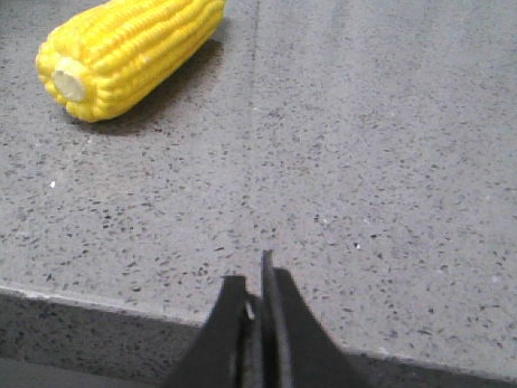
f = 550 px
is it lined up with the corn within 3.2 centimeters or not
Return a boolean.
false

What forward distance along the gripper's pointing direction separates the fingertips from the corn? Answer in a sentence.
Along the tool axis, the corn sits beyond the tool tip by 15.3 centimeters.

